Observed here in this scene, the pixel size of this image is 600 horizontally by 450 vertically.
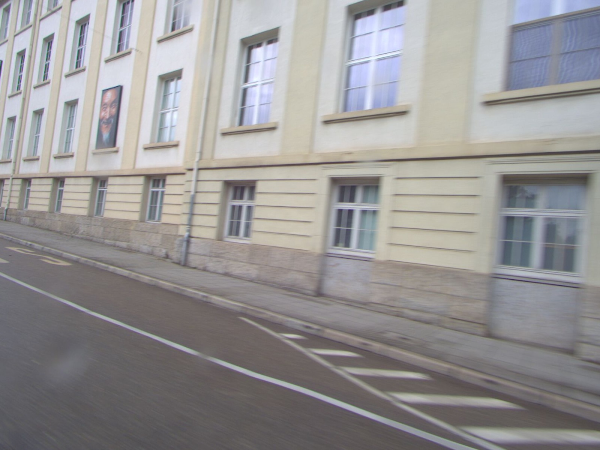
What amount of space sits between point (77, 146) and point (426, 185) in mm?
19018

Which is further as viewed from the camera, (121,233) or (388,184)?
(121,233)

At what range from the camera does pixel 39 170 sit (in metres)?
22.2

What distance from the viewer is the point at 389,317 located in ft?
28.0

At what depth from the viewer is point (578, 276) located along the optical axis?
24.5 feet

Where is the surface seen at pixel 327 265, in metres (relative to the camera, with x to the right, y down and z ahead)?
(0.76, 1.08, 10.17)

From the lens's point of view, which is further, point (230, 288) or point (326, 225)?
point (326, 225)

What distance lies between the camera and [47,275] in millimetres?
8219

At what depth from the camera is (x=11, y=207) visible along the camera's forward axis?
23819mm

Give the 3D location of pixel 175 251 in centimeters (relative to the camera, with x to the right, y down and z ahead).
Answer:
(-453, 91, 1322)

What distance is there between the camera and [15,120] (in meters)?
26.2

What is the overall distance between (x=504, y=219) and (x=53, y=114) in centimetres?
2442

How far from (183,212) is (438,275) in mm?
9017

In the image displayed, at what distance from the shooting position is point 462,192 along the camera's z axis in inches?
328

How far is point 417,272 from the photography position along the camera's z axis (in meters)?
8.57

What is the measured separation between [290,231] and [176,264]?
4.96m

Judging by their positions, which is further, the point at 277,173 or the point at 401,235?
the point at 277,173

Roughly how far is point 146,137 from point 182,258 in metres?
6.57

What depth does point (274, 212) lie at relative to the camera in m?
11.1

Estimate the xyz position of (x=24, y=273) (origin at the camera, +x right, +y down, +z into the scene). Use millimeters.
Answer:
(-6268, 1059, 8075)

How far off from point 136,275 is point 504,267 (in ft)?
28.9

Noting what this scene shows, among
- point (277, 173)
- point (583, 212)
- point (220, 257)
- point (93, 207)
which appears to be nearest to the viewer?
point (583, 212)

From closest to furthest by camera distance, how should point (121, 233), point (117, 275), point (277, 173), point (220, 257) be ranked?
point (117, 275), point (277, 173), point (220, 257), point (121, 233)
